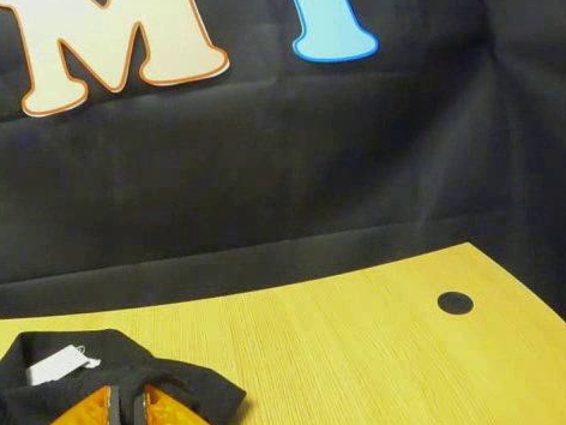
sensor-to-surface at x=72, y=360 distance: 39.0 centimeters.
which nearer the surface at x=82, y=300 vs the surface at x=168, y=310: The surface at x=168, y=310.
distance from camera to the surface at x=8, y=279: 62.6 centimeters.
